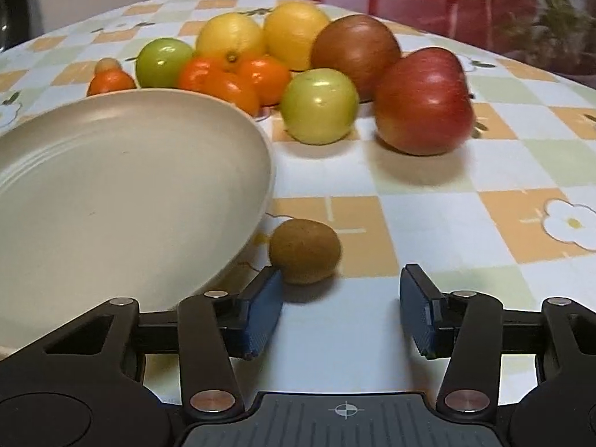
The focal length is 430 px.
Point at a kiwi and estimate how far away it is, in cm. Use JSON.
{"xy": [304, 251], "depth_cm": 16.2}
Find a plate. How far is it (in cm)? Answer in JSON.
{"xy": [94, 197], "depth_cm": 21.1}
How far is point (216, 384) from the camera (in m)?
0.062
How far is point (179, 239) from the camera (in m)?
0.190
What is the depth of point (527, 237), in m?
0.203
